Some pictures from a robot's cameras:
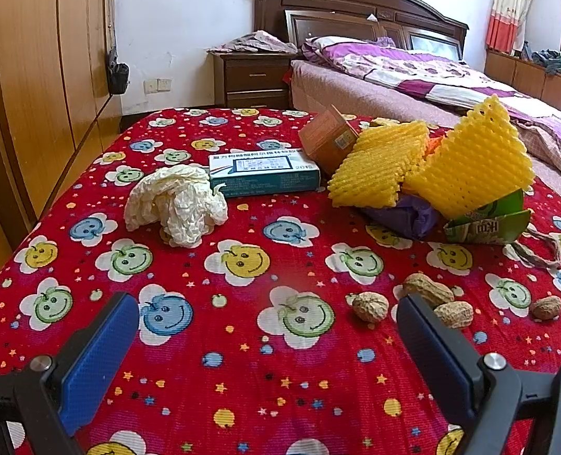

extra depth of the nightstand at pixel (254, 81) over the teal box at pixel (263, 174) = 146 cm
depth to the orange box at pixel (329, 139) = 26 cm
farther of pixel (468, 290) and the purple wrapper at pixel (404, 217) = the purple wrapper at pixel (404, 217)
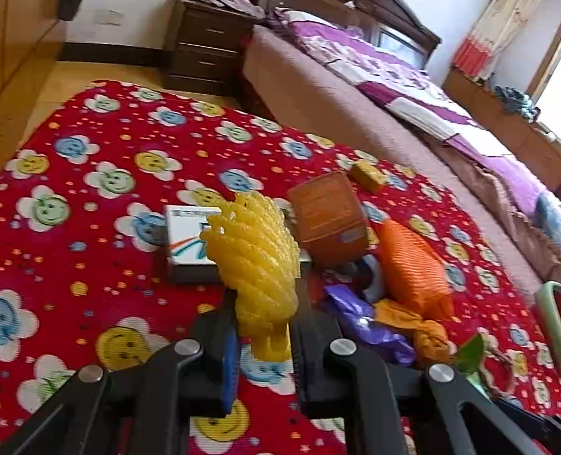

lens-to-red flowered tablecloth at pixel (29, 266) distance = 14 cm
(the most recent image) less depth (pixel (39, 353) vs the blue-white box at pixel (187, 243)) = pixel (39, 353)
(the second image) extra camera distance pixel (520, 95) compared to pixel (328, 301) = 211 cm
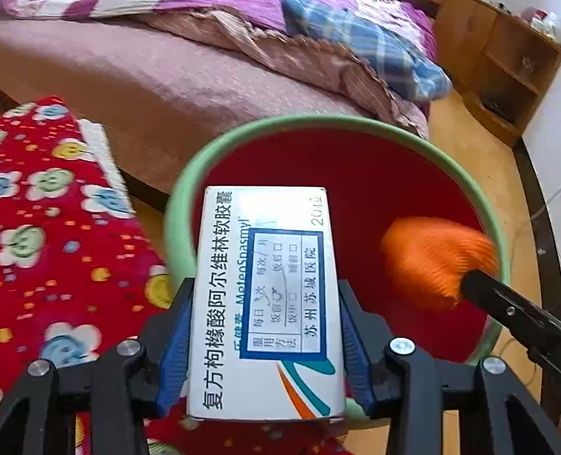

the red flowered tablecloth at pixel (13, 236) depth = 16 cm
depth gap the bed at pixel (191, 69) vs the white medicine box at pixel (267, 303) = 46 cm
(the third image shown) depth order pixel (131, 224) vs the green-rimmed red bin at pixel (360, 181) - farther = the green-rimmed red bin at pixel (360, 181)
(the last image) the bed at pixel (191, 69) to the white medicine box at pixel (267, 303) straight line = 60 cm
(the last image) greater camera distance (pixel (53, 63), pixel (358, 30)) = pixel (53, 63)
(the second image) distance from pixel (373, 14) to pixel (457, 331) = 255 cm
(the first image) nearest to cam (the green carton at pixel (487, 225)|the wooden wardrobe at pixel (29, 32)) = the green carton
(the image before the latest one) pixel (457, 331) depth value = 24 cm
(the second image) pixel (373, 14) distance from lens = 202 cm
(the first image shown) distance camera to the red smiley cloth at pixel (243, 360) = 14 cm
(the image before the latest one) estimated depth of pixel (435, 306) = 21 cm
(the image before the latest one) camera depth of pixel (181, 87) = 160 cm
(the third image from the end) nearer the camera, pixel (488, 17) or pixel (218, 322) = pixel (218, 322)
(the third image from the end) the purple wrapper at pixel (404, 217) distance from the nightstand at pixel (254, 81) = 173 cm
